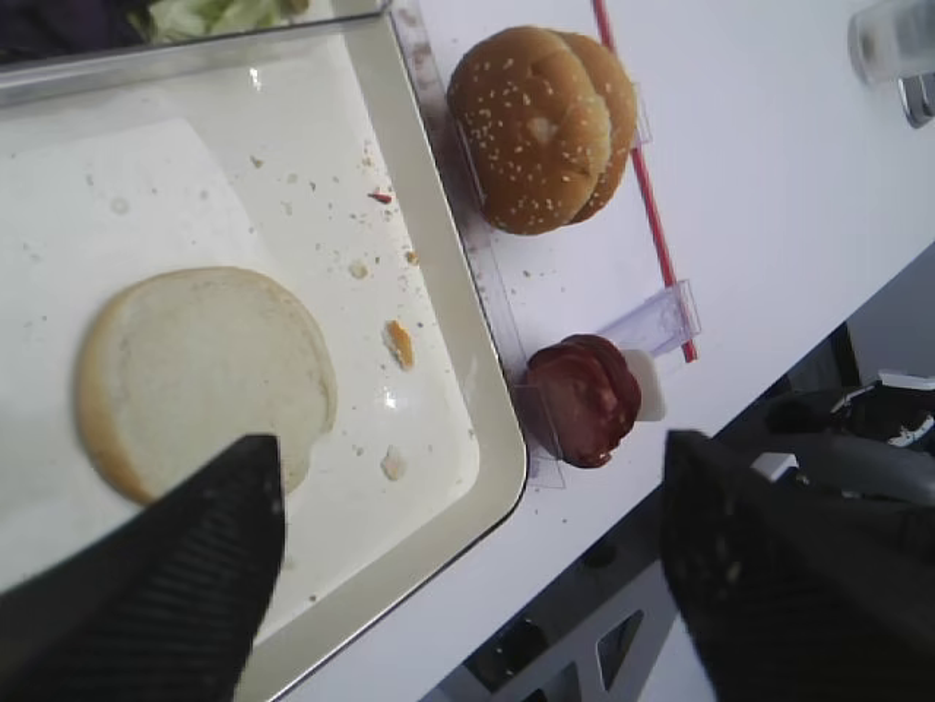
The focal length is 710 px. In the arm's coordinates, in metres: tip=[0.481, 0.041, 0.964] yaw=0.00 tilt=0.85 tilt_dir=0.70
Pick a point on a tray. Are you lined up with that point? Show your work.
Tray: pixel (249, 164)
Going straight down, the gripper lands at: (143, 450)
Error right in the picture ≈ 0.034 m
Error up in the picture ≈ 0.110 m
Picture right, in the arm's axes = (cos(yaw), sin(yaw)) = (cos(0.00), sin(0.00)) = (1.000, 0.000)
Picture up, in the arm's axes = (-sin(yaw), cos(yaw)) = (0.000, 1.000)
Move = error right × picture right + error up × picture up = 0.034 × (1.000, 0.000) + 0.110 × (0.000, 1.000) = (0.034, 0.110) m
Goal = tip + move = (0.481, 0.041) + (0.034, 0.110) = (0.515, 0.151) m
Distance to move = √(0.034² + 0.110²) = 0.115 m
Lined up (within 0.02 m)? 0.115 ≥ 0.02, so no
